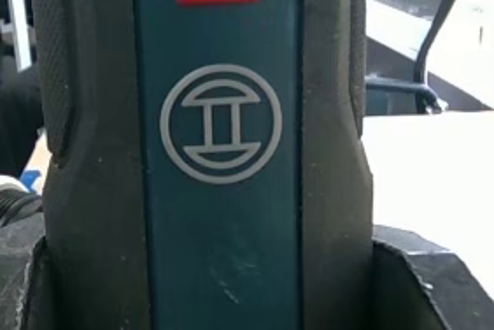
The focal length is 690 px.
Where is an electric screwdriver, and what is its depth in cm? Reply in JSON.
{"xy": [198, 93], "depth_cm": 6.6}
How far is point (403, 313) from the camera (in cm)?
7.3
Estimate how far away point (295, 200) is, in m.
0.07
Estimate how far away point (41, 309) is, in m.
0.07
